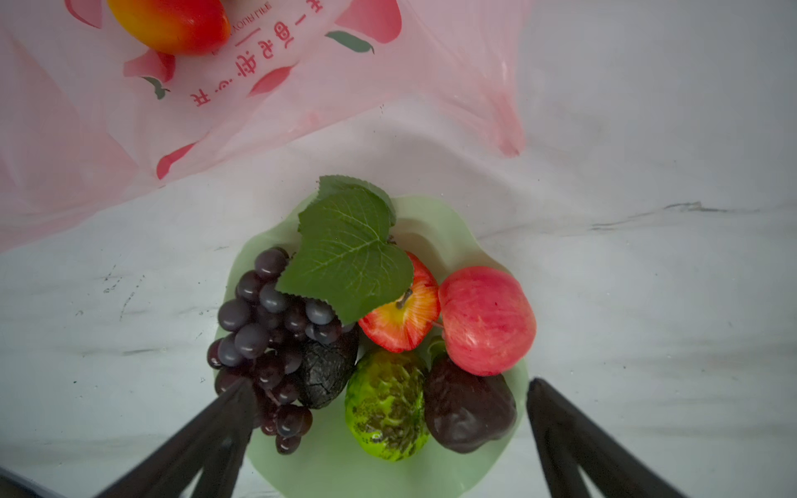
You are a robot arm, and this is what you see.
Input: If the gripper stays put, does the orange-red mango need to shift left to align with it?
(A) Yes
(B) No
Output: (B)
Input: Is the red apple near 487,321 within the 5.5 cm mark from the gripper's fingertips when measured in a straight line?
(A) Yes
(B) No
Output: (B)
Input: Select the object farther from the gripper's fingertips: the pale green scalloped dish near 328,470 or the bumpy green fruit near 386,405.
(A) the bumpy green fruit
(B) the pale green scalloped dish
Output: (B)
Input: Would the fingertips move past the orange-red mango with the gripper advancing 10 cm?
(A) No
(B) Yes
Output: (A)
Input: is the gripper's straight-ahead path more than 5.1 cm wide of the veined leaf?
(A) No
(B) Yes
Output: (A)
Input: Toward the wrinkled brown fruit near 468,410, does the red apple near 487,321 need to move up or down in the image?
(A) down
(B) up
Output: (A)
